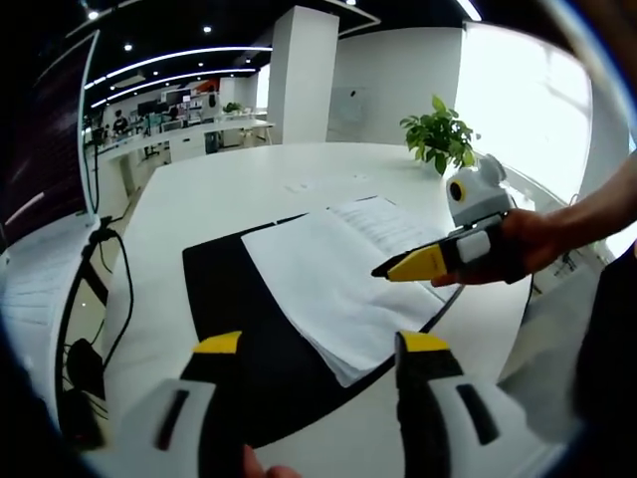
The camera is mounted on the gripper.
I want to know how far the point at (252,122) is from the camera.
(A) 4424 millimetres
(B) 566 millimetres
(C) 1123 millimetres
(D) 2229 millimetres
D
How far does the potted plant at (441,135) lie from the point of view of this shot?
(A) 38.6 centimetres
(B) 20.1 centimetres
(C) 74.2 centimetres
C
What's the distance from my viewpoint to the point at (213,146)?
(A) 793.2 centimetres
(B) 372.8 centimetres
B
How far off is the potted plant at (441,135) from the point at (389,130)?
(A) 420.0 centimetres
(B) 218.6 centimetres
B
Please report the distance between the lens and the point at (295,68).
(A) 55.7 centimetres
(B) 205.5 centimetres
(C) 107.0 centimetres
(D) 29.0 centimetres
B
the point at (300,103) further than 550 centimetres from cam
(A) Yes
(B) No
B
